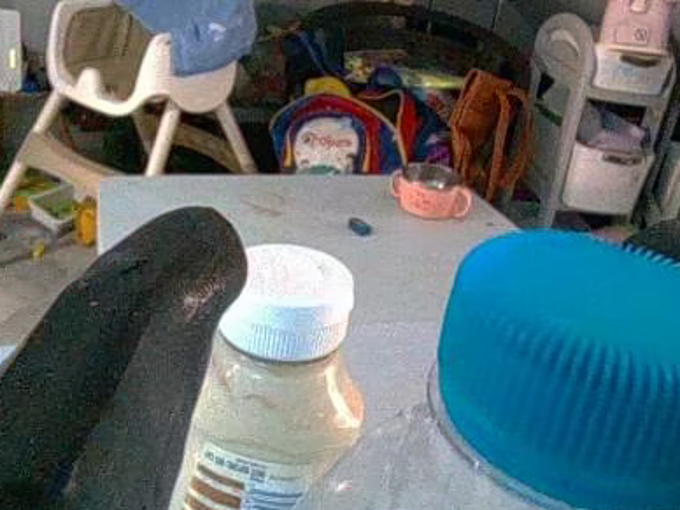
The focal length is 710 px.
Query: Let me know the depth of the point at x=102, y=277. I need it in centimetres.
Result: 7.8 centimetres
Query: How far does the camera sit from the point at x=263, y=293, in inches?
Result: 7.9 inches
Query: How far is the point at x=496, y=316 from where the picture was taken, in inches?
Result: 2.6 inches
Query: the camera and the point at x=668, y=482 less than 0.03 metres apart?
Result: no
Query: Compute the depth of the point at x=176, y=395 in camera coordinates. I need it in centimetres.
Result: 8.1 centimetres
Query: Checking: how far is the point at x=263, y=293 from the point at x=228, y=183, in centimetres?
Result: 99.9 centimetres
